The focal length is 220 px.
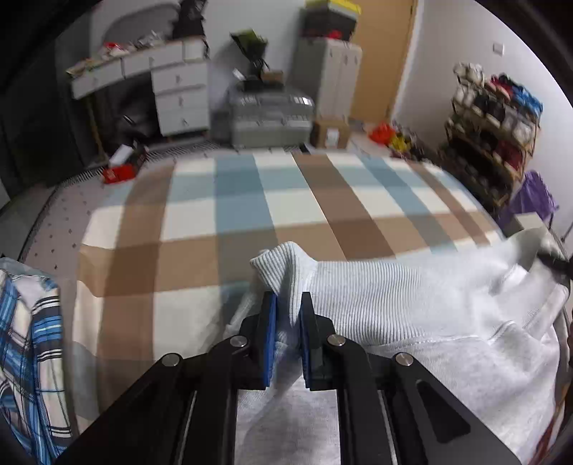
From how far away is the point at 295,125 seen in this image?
1.07m

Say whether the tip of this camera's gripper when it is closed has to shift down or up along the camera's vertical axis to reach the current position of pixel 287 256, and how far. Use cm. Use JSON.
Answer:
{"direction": "up", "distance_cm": 2.7}

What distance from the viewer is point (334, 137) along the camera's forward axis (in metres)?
1.20

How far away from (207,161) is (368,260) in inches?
10.20

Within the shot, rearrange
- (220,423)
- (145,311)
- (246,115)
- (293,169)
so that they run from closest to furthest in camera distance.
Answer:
(220,423)
(145,311)
(293,169)
(246,115)

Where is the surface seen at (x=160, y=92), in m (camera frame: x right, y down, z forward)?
(-0.717, -0.861, 0.875)

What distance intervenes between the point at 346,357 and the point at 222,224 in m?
0.18

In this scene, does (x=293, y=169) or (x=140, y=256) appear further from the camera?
(x=293, y=169)

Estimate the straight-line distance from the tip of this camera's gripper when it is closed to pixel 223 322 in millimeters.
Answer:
56

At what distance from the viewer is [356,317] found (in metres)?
0.14

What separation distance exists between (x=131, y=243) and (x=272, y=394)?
0.19m

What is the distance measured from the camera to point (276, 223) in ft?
0.75

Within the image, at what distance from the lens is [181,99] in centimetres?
95.9

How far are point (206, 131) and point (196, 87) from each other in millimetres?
320

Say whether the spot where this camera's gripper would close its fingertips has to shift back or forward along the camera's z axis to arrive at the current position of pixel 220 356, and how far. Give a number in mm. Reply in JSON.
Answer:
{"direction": "back", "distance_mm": 65}

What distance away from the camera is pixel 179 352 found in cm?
12.9

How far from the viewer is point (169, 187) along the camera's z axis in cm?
24.8

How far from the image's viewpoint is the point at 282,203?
9.83 inches

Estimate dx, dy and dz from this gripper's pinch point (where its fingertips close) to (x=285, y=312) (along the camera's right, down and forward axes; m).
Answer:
(-0.001, 0.001, -0.019)

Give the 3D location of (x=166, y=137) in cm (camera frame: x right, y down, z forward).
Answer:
(-77.8, -68.8, 114.3)

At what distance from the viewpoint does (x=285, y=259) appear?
0.13 metres

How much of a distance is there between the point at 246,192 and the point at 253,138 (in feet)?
3.19

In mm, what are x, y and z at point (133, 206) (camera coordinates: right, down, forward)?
(-187, -45, 217)

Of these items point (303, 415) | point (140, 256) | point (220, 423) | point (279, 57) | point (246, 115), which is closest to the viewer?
point (220, 423)

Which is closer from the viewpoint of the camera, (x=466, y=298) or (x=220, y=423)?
(x=220, y=423)

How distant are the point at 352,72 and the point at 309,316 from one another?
150.8cm
